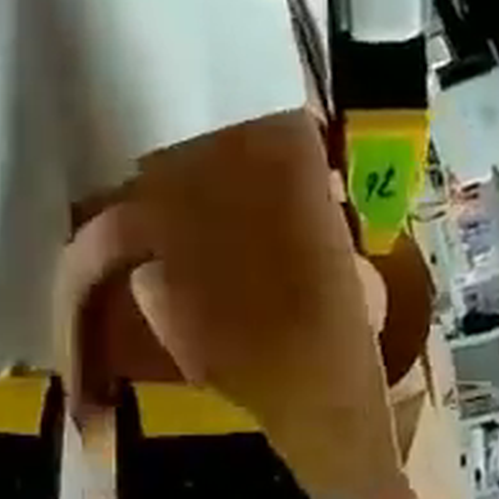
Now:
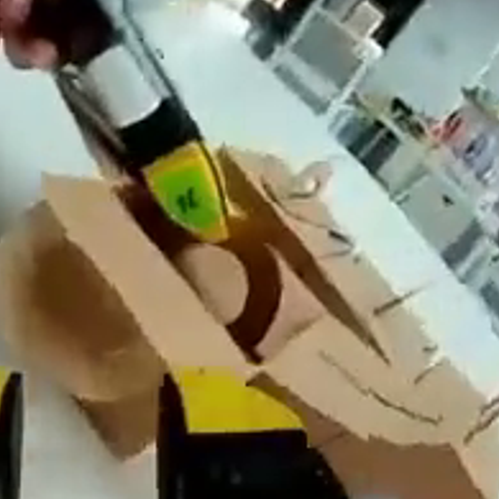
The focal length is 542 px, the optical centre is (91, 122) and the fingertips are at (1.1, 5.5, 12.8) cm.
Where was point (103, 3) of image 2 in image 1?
out of view
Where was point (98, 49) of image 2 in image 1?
out of view
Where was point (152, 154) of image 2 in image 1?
[370, 100]
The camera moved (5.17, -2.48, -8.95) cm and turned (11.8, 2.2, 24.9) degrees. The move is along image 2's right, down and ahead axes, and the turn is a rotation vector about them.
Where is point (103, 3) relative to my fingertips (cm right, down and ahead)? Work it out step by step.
Match in image 1: out of view, so can't triangulate
Depth by eye ≈ 23.0 cm
Right of the camera = (x − centre x) × depth / focal length = (103 − 91) × 23.0 / 542 = 0.5 cm
Down from the camera = (y − centre y) × depth / focal length = (3 − 122) × 23.0 / 542 = -5.0 cm
From the fingertips = (right, down, depth) − fingertips = (0.5, -5.0, 23.0) − (1.1, 5.5, 12.8) = (-0.6, -10.5, 10.2) cm
Would the fingertips close on that exact spot? no
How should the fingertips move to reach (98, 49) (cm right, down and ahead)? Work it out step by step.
Match in image 1: out of view, so can't triangulate
Depth by eye ≈ 22.7 cm
Right of the camera = (x − centre x) × depth / focal length = (98 − 91) × 22.7 / 542 = 0.3 cm
Down from the camera = (y − centre y) × depth / focal length = (49 − 122) × 22.7 / 542 = -3.1 cm
From the fingertips = (right, down, depth) − fingertips = (0.3, -3.1, 22.7) − (1.1, 5.5, 12.8) = (-0.8, -8.6, 9.9) cm
Would the fingertips close on that exact spot? no
